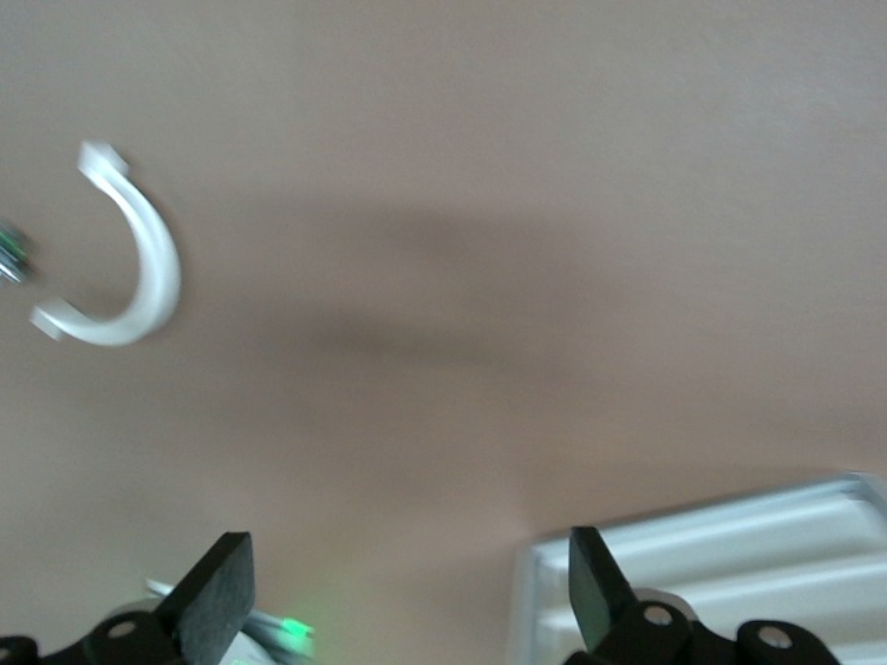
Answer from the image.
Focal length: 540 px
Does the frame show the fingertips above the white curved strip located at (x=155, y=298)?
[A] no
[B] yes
A
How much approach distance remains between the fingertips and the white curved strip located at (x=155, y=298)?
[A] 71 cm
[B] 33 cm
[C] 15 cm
B
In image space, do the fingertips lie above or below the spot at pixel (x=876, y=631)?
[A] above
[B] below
A
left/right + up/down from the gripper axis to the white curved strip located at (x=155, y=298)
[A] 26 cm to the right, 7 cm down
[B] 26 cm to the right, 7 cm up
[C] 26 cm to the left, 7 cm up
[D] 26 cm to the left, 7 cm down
C
